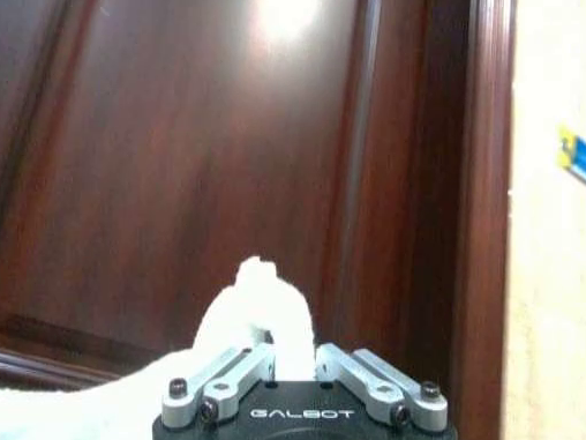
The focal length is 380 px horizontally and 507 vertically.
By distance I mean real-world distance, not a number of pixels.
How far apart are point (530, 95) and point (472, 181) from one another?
8.29 inches

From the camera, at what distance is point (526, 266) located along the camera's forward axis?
0.602 metres

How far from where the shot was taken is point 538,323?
59.8 centimetres

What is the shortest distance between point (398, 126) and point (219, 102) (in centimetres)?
29.9

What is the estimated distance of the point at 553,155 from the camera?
675 mm

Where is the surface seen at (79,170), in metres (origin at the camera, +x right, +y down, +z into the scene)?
(-0.249, -0.043, 0.423)

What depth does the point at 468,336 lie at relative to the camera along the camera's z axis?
0.519 meters

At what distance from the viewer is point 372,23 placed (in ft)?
2.092

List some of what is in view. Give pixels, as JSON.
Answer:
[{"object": "towel", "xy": [260, 310]}]

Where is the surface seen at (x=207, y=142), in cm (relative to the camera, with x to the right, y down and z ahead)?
(-11.4, -7.7, 49.1)

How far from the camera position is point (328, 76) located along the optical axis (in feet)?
1.924

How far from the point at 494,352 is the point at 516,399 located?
0.083 metres

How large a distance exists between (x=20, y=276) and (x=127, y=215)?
11.8 cm

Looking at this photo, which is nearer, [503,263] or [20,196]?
[20,196]

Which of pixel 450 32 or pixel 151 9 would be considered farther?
pixel 450 32

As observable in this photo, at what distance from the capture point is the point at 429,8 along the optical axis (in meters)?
0.684

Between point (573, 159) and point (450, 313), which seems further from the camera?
point (573, 159)

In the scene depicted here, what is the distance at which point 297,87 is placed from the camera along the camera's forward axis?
0.562m
